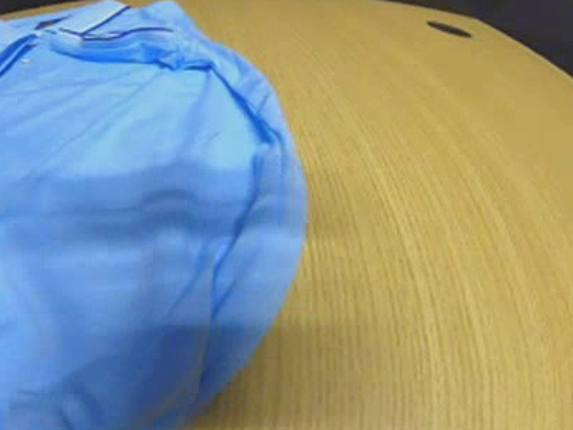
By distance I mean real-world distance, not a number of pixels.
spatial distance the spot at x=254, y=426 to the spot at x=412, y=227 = 0.148 meters.
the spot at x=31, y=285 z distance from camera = 0.168 meters.
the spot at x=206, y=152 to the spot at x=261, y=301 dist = 0.112 meters.
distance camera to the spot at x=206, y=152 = 0.251 meters.
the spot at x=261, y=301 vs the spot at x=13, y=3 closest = The spot at x=261, y=301.
